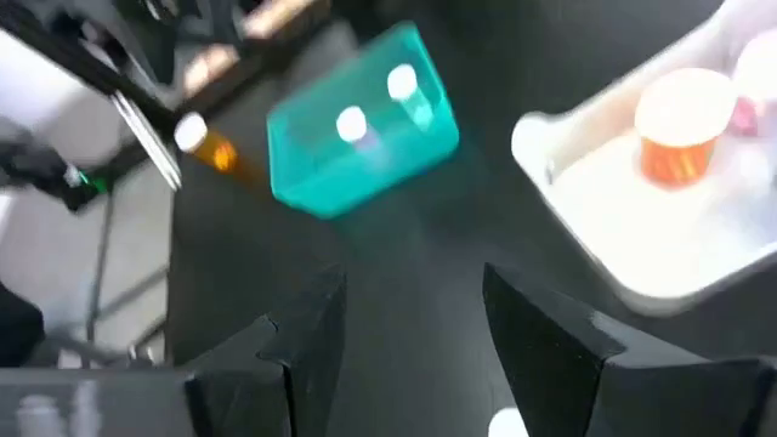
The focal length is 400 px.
What is the Euclidean distance from the gripper fingertips to the white cap?
approx. 20.8 cm
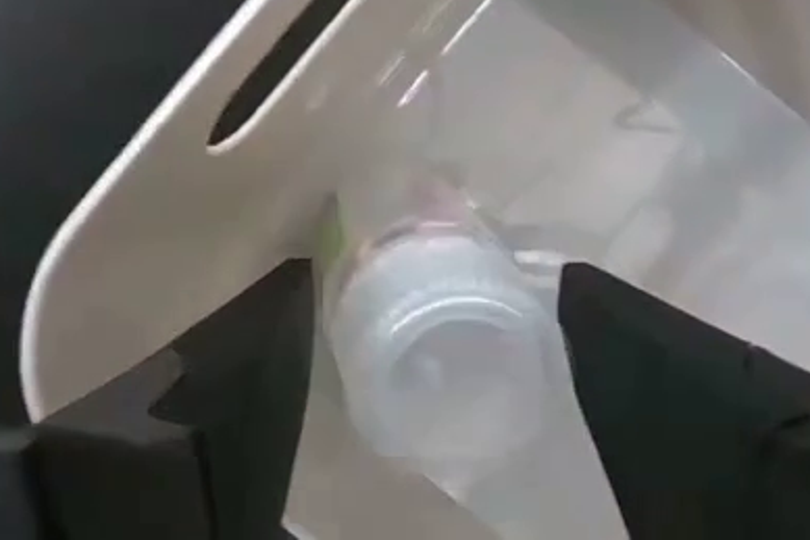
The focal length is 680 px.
What is the Euclidean distance from the gripper fingertips to the white cap at [434, 357]?
approx. 1.4 cm
